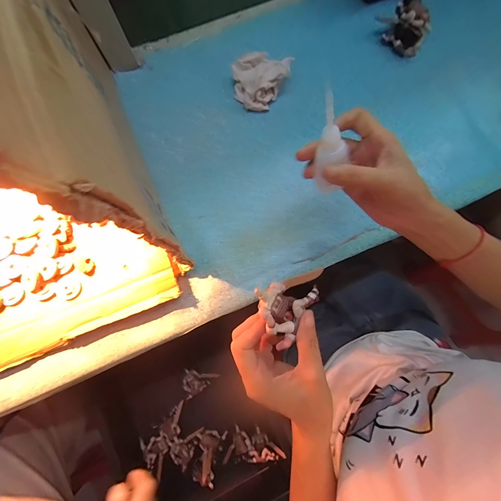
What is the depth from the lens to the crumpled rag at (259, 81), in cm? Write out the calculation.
Edges: (232, 72), (290, 72)
Real span across the view ≈ 8.4 cm
Span in the image = 290 - 232 = 58 px
Focal length ≈ 250 px
Distance = focal length * real span / span in the image = 250 * 8.4 / 58 = 36.2 cm
